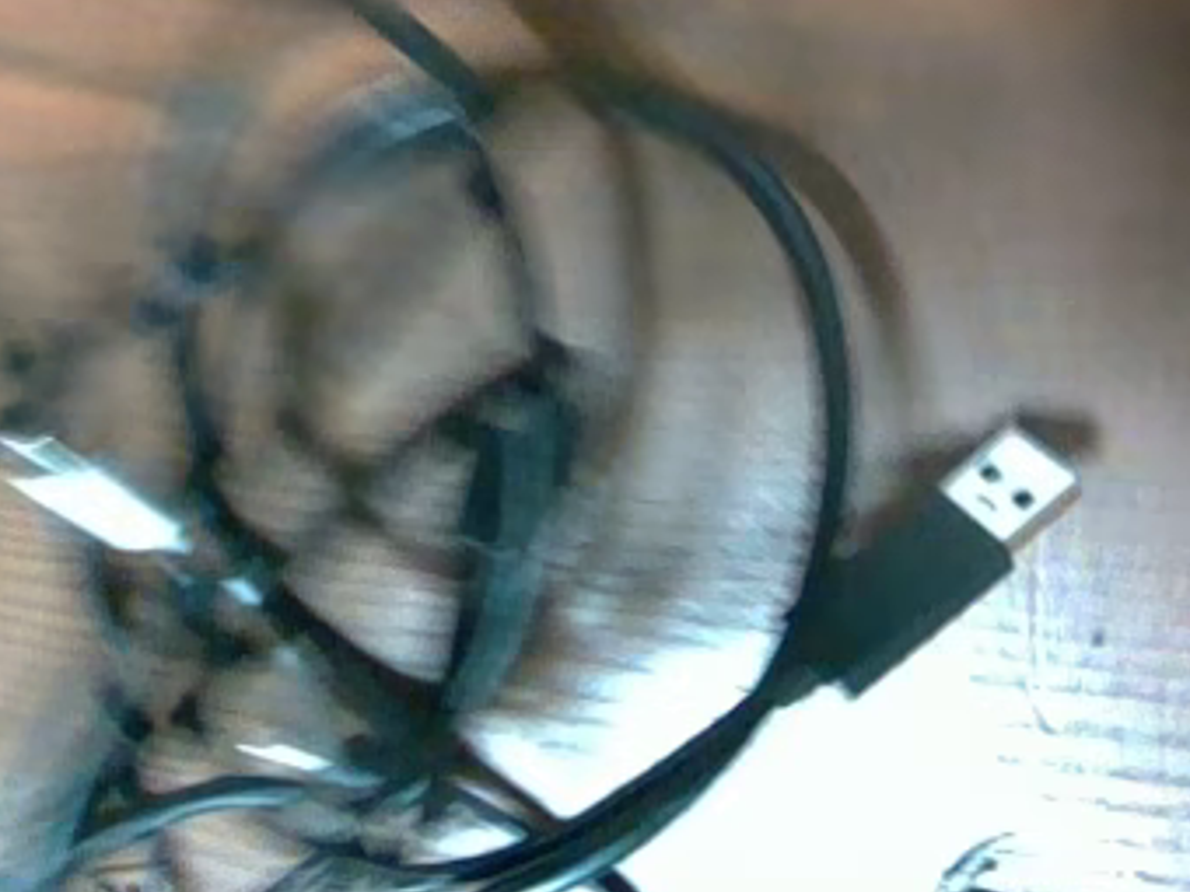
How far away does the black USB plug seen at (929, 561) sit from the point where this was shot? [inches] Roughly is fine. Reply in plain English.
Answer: The black USB plug seen at (929, 561) appears at a camera distance of 6in.
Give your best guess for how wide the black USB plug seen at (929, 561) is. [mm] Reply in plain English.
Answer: The black USB plug seen at (929, 561) has a width of 15mm.
